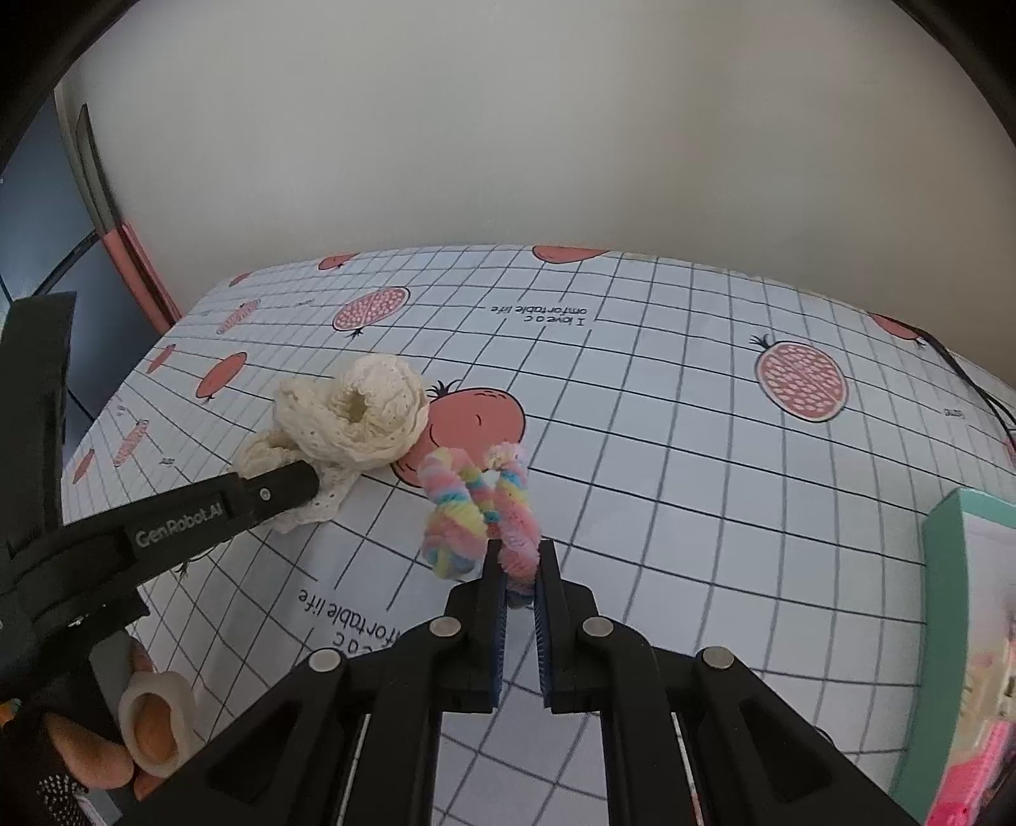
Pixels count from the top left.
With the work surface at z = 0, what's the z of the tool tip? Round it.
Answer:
2 centimeters
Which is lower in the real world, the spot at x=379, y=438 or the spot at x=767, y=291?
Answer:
the spot at x=767, y=291
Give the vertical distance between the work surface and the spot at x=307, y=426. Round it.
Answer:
4 centimeters
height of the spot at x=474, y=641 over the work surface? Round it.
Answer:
6 centimeters
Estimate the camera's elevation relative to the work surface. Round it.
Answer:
14 centimeters
